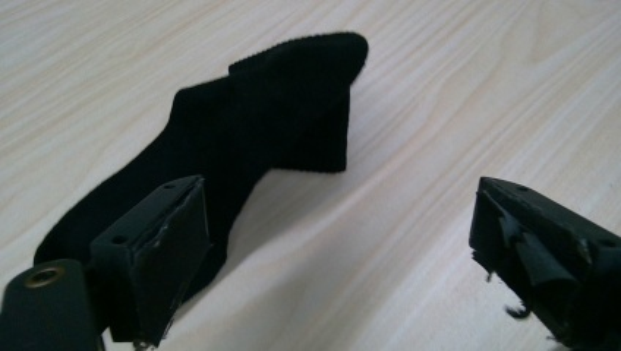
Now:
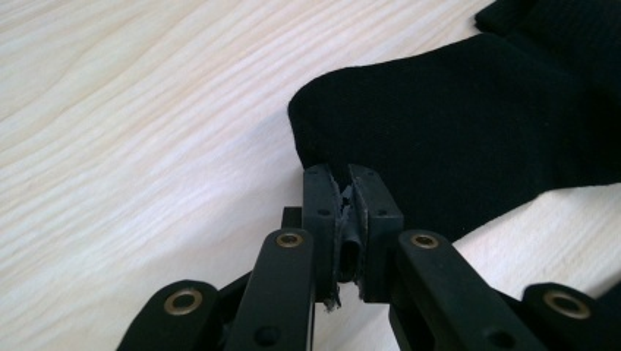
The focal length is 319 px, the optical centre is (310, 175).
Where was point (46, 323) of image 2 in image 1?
out of view
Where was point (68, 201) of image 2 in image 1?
hidden
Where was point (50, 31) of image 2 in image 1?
[75, 131]
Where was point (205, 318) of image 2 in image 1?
on the gripper
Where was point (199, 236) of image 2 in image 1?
[218, 311]
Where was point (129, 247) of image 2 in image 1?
hidden
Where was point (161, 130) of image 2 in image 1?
hidden
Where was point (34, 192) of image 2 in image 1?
hidden
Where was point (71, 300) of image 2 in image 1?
out of view
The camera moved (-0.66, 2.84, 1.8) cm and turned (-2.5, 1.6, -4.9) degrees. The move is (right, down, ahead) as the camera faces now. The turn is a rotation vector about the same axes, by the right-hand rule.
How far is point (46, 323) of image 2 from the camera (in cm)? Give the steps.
Same point in image 1: out of view, so can't triangulate
Estimated depth ≈ 12.2 cm
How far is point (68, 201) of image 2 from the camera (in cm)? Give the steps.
Same point in image 1: hidden, so can't triangulate
Estimated depth ≈ 13.6 cm
